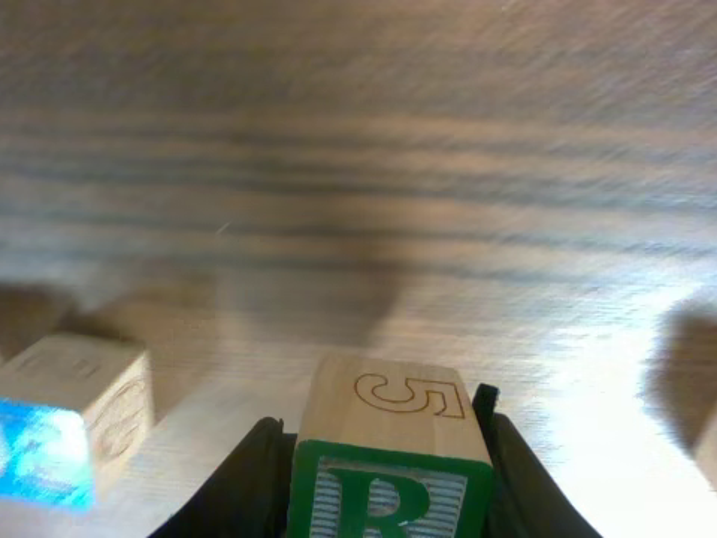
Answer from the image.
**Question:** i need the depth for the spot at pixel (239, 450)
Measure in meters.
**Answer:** 0.074

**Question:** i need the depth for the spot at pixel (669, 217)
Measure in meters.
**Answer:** 0.107

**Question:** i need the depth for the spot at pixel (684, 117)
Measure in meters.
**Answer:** 0.100

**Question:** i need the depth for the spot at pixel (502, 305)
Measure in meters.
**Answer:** 0.120

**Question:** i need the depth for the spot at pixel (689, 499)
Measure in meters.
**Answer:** 0.134

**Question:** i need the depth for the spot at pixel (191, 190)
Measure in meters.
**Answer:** 0.118

